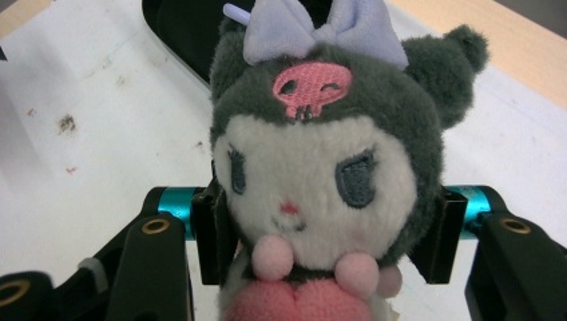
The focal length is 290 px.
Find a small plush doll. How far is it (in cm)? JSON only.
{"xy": [338, 99], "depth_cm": 5.2}
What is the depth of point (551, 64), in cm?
27.1
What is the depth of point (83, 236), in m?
0.268
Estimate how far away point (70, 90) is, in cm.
32.6
